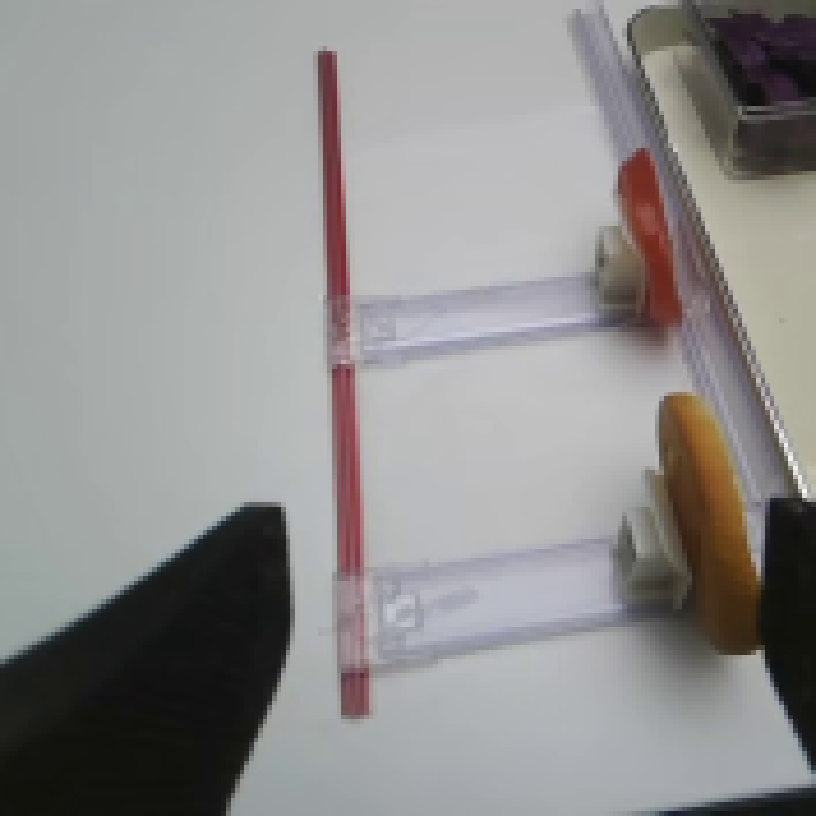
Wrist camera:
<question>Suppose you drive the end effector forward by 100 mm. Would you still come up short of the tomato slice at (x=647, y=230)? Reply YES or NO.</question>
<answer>YES</answer>
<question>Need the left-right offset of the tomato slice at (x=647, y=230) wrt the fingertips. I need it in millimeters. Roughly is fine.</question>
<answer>right: 56 mm</answer>
